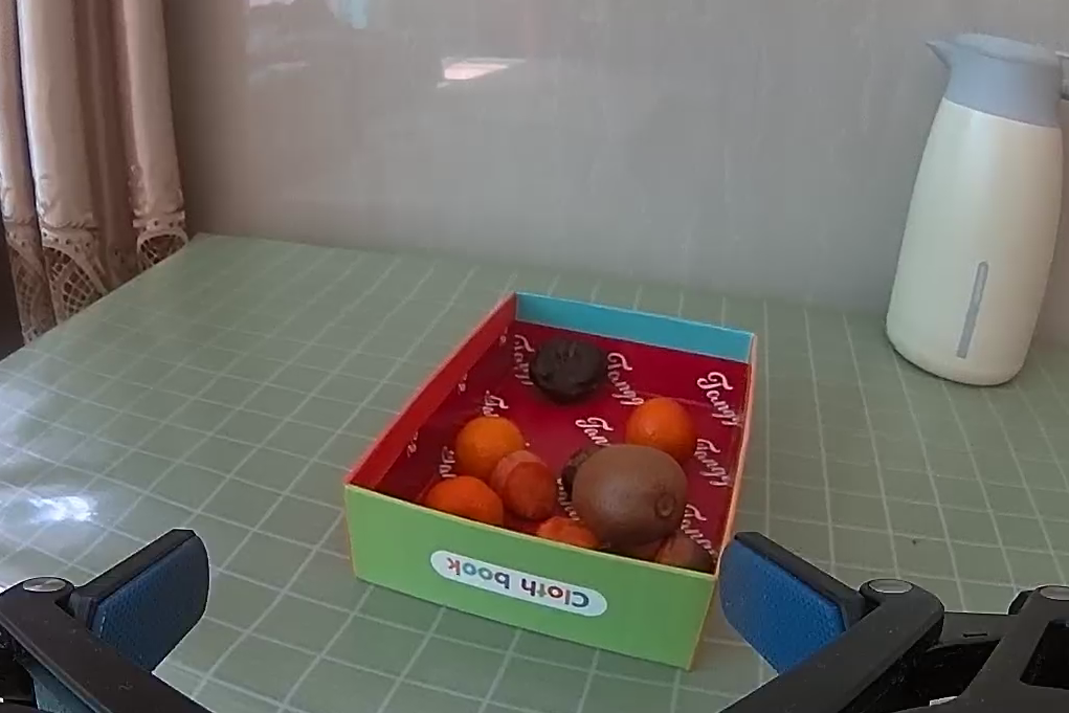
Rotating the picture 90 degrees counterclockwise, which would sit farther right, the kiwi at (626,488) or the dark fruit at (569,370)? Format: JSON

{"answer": "the kiwi"}

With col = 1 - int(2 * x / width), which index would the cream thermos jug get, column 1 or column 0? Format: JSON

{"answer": "column 0"}

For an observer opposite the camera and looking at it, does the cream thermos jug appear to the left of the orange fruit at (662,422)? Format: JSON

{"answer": "yes"}

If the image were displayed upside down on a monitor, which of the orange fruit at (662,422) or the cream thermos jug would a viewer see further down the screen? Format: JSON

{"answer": "the cream thermos jug"}

